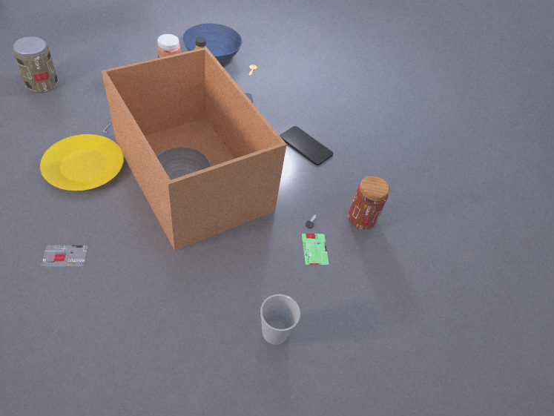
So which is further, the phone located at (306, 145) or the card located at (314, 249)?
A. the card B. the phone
B
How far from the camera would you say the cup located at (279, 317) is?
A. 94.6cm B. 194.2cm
A
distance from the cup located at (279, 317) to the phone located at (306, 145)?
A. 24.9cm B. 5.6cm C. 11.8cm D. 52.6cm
D
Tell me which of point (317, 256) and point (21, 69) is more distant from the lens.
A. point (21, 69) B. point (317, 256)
A
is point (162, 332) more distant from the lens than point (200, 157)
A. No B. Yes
A
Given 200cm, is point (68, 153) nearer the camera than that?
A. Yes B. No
A
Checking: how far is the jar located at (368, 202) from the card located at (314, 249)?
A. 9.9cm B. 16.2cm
B
